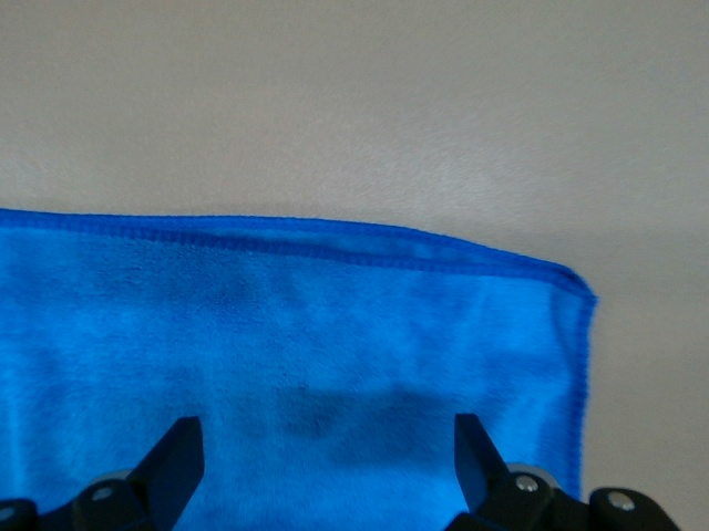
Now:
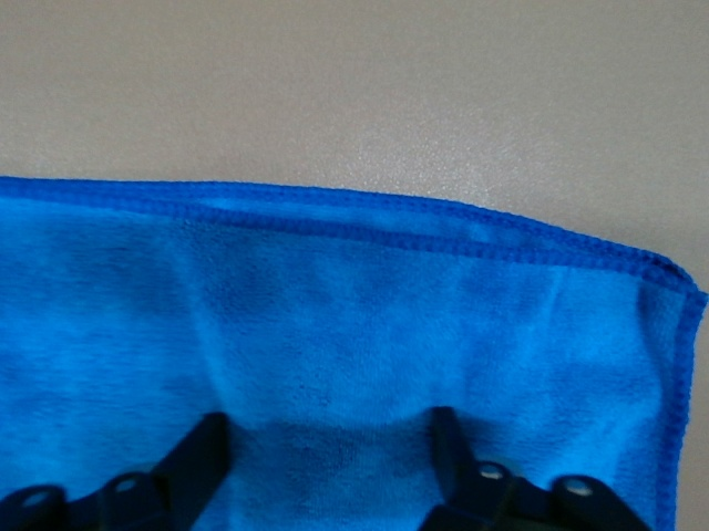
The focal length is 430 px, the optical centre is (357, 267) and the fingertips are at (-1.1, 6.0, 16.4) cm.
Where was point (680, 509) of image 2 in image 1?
[585, 466]
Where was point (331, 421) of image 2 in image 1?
[309, 401]
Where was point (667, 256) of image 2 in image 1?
[570, 266]
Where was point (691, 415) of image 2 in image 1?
[590, 391]
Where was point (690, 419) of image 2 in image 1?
[590, 394]
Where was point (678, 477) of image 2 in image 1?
[583, 441]
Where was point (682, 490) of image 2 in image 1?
[586, 451]
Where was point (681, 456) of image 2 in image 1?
[585, 424]
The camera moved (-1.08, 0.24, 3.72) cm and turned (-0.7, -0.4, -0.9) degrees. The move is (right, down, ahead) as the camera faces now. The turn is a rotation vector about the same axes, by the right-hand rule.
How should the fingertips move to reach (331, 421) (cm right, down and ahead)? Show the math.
Same point in image 1: (309, 401)
Lens distortion: small
With the camera's turn undone = (309, 401) rotated by (0.7, 0.4, 0.9) degrees = (310, 394)
Shift in y = 394 - 421 = -27 px
Pixels from centre = 394 - 267 = 127 px
Depth = (focal length · move down - pixels from centre · move ahead) / shift = (430 · 0.24 - 127 · 3.72) / (-27) = (103.2 - 472.44) / (-27) = -369.24 / (-27) = 13.7 cm
Right of the camera = (x - centre x) · depth / focal length = (331 - 357) · 13.7 / 430 = -0.8 cm
Down from the camera = (y - centre y) · depth / focal length = (421 - 267) · 13.7 / 430 = 4.9 cm
From the fingertips = (right, down, depth) - fingertips = (-0.8, 4.9, 13.7) - (-1.1, 6.0, 16.4) = (0.3, -1.1, -2.7) cm
Between the fingers? maybe
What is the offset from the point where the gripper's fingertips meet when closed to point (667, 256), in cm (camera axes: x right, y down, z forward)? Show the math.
Same point in image 1: (570, 266)
Lens distortion: small
With the camera's turn undone = (570, 266) rotated by (0.7, 0.4, 0.9) degrees = (574, 264)
Shift in x = 574 - 667 = -93 px
Pixels from centre = 574 - 357 = 217 px
Depth = (focal length · move right - pixels from centre · move ahead) / shift = (430 · (-1.08) - 217 · 3.72) / (-93) = (-464.4 - 807.24) / (-93) = -1271.64 / (-93) = 13.7 cm
Right of the camera = (x - centre x) · depth / focal length = (667 - 357) · 13.7 / 430 = 9.9 cm
Down from the camera = (y - centre y) · depth / focal length = (256 - 267) · 13.7 / 430 = -0.4 cm
From the fingertips = (right, down, depth) - fingertips = (9.9, -0.4, 13.7) - (-1.1, 6.0, 16.4) = (11.0, -6.4, -2.7) cm
Between the fingers? no
